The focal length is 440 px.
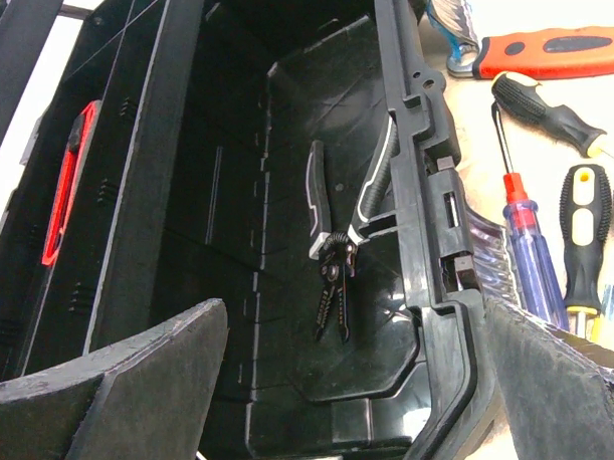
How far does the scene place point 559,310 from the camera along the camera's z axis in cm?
20.8

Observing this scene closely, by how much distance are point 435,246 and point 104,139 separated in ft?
0.768

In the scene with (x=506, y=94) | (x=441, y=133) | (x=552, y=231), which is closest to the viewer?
(x=441, y=133)

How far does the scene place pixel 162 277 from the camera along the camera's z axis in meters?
0.298

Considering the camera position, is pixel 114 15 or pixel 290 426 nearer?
pixel 290 426

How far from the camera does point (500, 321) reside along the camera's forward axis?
0.404ft

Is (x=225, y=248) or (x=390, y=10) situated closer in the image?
(x=390, y=10)

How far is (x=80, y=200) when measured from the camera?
0.277 meters

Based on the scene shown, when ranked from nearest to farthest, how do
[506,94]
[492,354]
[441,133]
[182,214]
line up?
[492,354]
[441,133]
[506,94]
[182,214]

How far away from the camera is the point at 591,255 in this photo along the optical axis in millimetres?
207

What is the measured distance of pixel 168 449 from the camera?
105 mm

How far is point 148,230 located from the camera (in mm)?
238

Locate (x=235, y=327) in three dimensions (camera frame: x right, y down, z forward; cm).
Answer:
(-5.3, 7.4, 33.6)

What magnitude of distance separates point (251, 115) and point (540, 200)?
28.6 cm

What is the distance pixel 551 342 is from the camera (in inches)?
3.62

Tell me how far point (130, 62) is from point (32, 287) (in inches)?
6.78

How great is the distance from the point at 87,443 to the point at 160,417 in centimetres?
2.6

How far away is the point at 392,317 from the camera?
0.278m

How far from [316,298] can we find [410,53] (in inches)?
7.13

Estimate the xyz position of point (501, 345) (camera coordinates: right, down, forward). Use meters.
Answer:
(0.057, 0.034, 0.122)

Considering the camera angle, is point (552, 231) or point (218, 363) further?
point (552, 231)

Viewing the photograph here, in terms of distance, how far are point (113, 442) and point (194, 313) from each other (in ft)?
0.148

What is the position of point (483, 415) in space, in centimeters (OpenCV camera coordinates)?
(5.8, 6.1, 13.6)
